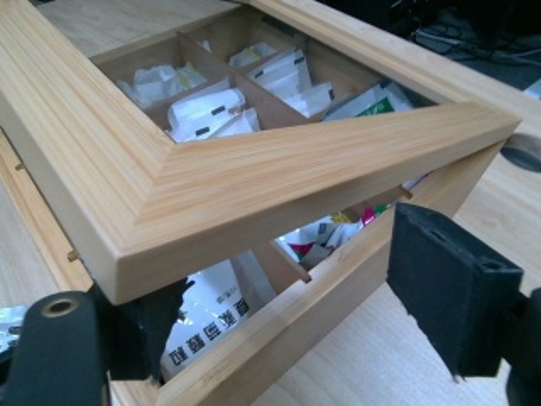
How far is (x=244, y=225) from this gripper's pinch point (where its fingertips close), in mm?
36

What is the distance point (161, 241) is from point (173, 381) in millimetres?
77

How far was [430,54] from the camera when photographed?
0.413 metres

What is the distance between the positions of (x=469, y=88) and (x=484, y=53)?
5.304 ft

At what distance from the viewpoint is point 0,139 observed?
194 mm

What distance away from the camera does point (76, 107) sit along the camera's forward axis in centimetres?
9.4

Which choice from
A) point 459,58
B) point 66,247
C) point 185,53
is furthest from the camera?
point 459,58

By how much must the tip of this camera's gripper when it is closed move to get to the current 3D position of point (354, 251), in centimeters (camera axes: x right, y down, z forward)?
(3.1, 1.4, 4.5)

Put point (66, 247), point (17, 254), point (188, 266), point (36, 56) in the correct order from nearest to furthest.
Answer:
1. point (188, 266)
2. point (36, 56)
3. point (66, 247)
4. point (17, 254)

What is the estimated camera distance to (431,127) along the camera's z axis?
6.49 inches

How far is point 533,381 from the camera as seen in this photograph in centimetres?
6.2

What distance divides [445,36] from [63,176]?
6.810ft

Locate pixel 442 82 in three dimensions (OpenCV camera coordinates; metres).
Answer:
(0.106, -0.075, 0.230)

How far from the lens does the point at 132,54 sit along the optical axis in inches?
10.22

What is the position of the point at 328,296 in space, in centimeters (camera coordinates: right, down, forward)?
(2.4, 3.9, 15.2)

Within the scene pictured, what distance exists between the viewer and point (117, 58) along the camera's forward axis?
253 mm

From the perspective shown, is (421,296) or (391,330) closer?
(421,296)

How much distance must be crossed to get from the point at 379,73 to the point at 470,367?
0.209 m

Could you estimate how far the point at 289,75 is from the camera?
0.265m

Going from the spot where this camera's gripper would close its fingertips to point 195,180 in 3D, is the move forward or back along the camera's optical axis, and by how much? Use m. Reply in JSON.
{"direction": "back", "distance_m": 0.031}

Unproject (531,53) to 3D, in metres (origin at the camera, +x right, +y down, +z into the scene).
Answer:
(1.149, -0.660, 1.655)

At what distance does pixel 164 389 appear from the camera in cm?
11.9

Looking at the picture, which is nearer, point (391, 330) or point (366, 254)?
point (366, 254)

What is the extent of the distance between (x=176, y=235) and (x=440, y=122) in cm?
14.8

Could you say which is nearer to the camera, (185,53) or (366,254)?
(366,254)

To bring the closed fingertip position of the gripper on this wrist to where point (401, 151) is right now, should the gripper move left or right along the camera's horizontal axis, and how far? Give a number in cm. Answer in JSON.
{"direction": "right", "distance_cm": 4.1}

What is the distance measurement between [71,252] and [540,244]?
0.943ft
